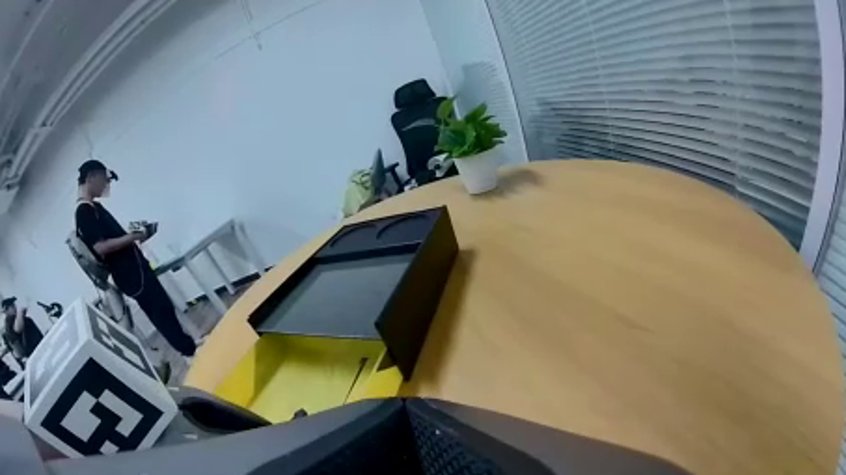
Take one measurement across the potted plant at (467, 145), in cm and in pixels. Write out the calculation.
True size: about 16.2 cm
Opposite edges: (461, 178), (474, 108)
Apparent size = sqrt((474 - 461)^2 + (178 - 108)^2) = 71 px
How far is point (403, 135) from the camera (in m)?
2.209
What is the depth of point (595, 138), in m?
0.699
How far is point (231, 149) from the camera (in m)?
2.319
